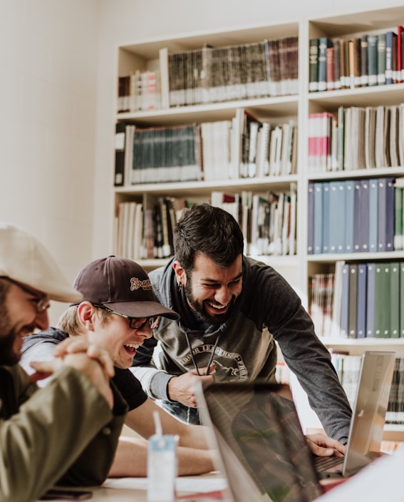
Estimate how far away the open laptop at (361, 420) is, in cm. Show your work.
Edge pixels: (393, 352), (334, 479)
Actual size across the view ≈ 30.3 cm
Apparent size = √((393 − 334)² + (479 − 352)²) = 140 px
Focal length ≈ 730 px
Depth = focal length × actual size ÷ apparent size = 730 × 30.3 ÷ 140 = 158.0 cm
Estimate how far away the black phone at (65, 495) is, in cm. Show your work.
Edge pixels: (44, 494), (92, 495)
Actual size across the view ≈ 8.4 cm
Apparent size = √((92 − 44)² + (495 − 494)²) = 48 px
Depth = focal length × actual size ÷ apparent size = 730 × 8.4 ÷ 48 = 127.8 cm
